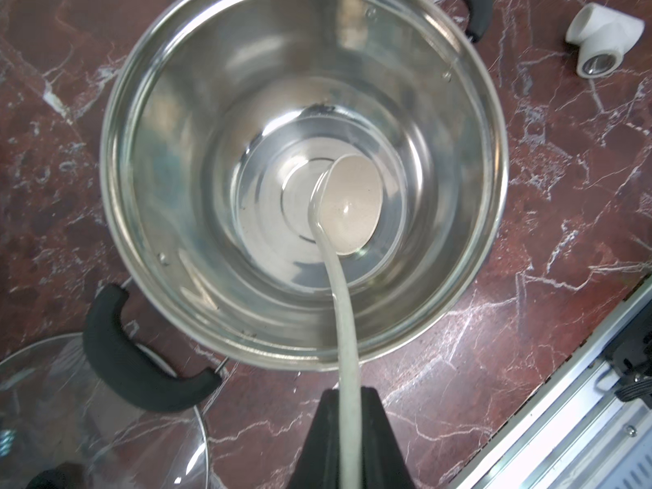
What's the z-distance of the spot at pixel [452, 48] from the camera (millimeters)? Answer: ~184 mm.
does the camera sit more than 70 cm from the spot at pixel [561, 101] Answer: No.
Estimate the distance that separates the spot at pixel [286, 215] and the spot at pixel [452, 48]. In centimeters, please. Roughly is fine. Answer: ~20 cm.
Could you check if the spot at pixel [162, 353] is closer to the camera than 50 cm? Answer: Yes.
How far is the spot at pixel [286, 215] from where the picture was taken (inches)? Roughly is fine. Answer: ~12 in.
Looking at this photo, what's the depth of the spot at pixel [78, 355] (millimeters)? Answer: ~286 mm.
